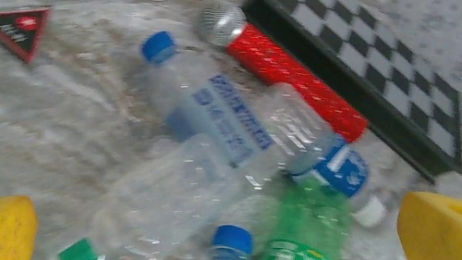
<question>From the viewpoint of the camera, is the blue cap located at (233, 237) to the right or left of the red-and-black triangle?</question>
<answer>Right</answer>
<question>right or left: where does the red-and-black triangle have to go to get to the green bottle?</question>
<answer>Right</answer>
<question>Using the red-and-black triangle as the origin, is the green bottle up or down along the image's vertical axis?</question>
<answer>Down</answer>
